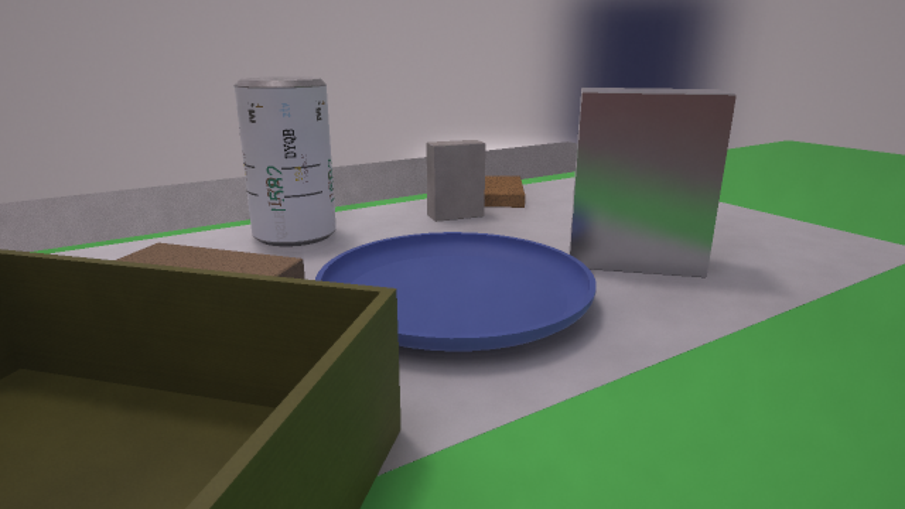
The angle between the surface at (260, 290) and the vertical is 0°.
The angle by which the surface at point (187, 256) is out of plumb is 90°.
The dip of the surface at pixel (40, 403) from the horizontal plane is 0°.
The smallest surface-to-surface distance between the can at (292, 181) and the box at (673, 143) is 18.6 cm.
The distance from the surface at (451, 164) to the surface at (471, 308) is 19.9 cm.
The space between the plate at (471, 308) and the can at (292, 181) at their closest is 6.6 cm.
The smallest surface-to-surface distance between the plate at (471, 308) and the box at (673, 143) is 1.3 cm.
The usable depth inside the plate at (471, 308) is 1.3 cm.
